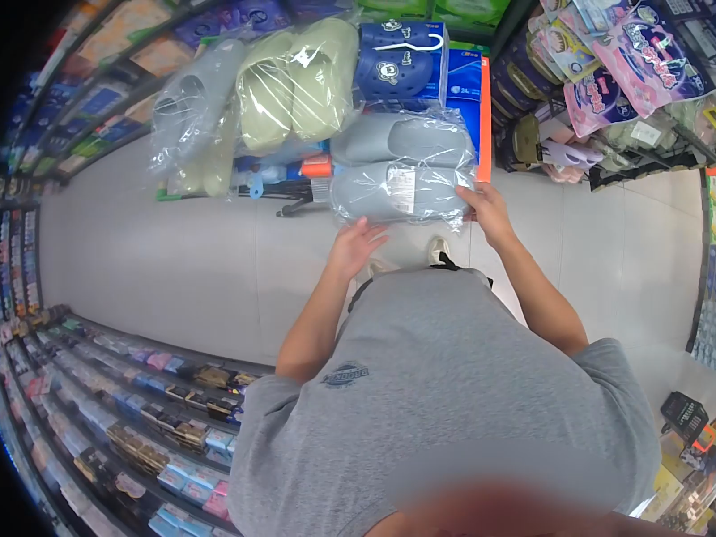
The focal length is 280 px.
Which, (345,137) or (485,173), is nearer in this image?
(345,137)

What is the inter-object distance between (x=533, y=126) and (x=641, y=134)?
51.8cm

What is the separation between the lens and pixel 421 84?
14.89 inches

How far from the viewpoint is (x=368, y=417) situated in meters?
0.202

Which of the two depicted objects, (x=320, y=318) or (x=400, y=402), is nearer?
(x=400, y=402)

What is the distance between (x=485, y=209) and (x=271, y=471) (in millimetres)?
457

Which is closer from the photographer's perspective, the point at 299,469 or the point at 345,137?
the point at 299,469

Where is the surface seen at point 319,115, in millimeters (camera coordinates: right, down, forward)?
(-65, -235, 379)

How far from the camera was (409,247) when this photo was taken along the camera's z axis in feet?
4.612

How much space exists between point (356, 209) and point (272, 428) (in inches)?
14.49

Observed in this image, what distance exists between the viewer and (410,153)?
459 millimetres

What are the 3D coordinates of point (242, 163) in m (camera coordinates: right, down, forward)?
(-0.289, -0.256, 0.604)

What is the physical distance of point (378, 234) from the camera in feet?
1.817

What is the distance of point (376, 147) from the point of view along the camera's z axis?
0.439 meters

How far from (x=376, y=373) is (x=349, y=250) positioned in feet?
0.947

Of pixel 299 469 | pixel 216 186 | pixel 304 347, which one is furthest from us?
pixel 216 186

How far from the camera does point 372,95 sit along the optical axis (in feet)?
1.374

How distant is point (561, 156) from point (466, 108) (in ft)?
2.154

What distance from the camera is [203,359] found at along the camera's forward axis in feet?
5.385

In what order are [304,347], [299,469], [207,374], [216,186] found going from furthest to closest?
[207,374], [216,186], [304,347], [299,469]

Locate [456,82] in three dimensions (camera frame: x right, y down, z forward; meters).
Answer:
(0.192, -0.401, 0.463)

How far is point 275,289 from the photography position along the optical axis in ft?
5.205

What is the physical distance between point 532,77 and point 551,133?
245mm
